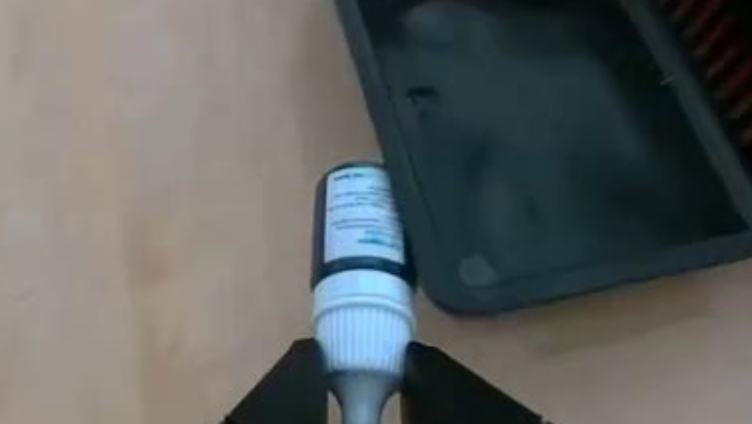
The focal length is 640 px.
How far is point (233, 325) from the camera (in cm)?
16.2
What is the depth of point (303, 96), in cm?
18.8
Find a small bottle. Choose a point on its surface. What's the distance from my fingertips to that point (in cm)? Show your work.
Where the fingertips would meet: at (359, 365), depth ≈ 10.9 cm
Small bottle: at (363, 269), depth ≈ 11.3 cm
Ahead = object depth - fingertip depth = 11.3 - 10.9 = 0.4 cm
Right of the fingertips ≈ 0.1 cm
Down from the fingertips ≈ -1.6 cm
Distance = √(ahead² + right² + down²) = √(0.4² + 0.1² + (-1.6)²) = 1.7 cm
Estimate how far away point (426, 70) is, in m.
0.191
